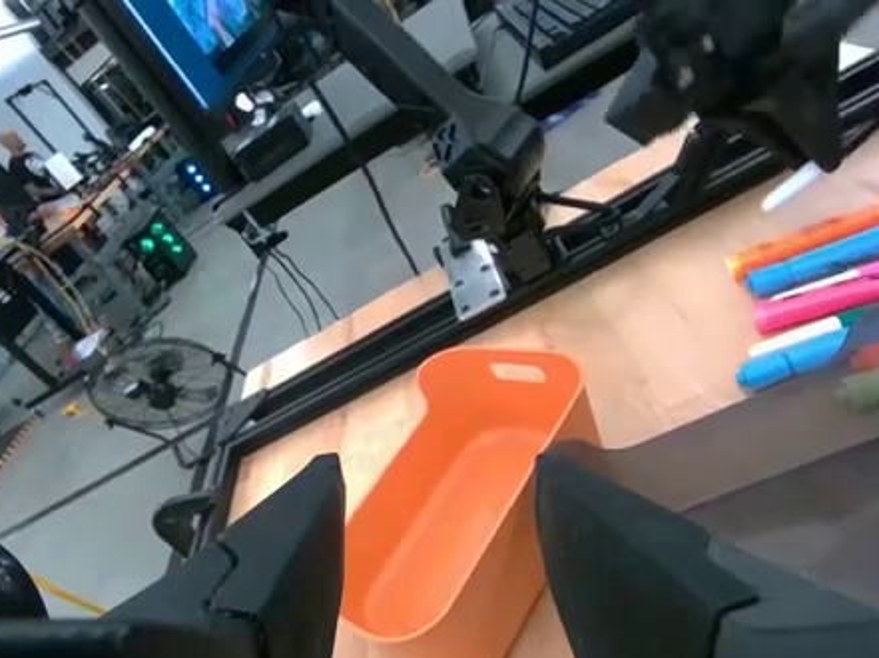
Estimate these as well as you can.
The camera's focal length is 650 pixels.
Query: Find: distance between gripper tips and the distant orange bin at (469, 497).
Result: 0.366 meters
